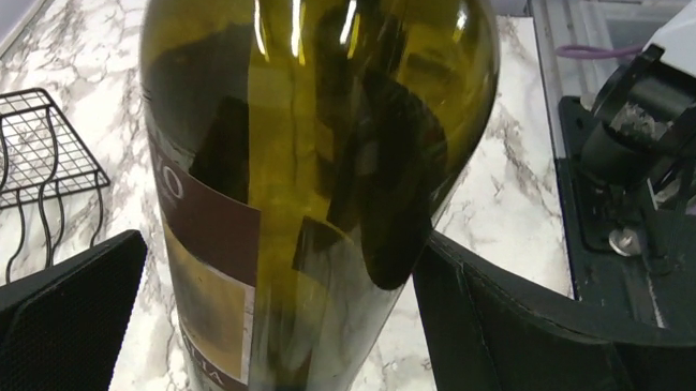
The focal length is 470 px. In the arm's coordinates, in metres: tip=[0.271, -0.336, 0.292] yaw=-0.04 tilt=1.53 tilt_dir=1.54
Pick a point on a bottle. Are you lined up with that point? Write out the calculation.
Bottle: at (321, 54)
Spot straight below the gripper: (275, 241)
Error right in the picture ≈ 0.018 m
Error up in the picture ≈ -0.014 m (measured parallel to the ground, though from here the point appears above the landing spot)
Picture right, in the arm's axes = (cos(yaw), sin(yaw)) = (cos(-0.04), sin(-0.04)) = (0.999, -0.040)
Picture up, in the arm's axes = (-sin(yaw), cos(yaw)) = (0.040, 0.999)
Move = error right · picture right + error up · picture up = 0.018 · (0.999, -0.040) + (-0.014) · (0.040, 0.999) = (0.017, -0.015) m
New position = tip + move = (0.271, -0.336) + (0.017, -0.015) = (0.288, -0.351) m
Distance to move = √(0.017² + (-0.015)²) = 0.023 m
Lined up (within 0.02 m)? 0.023 ≥ 0.02, so no
